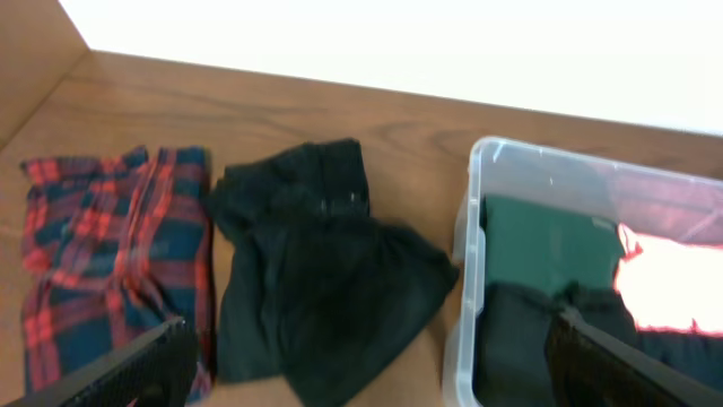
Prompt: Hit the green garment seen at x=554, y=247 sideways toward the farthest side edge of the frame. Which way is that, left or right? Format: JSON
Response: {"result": "left"}

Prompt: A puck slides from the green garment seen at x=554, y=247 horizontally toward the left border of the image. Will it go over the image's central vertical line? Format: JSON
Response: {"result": "yes"}

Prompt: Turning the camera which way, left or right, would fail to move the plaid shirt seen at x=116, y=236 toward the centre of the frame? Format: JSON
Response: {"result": "right"}

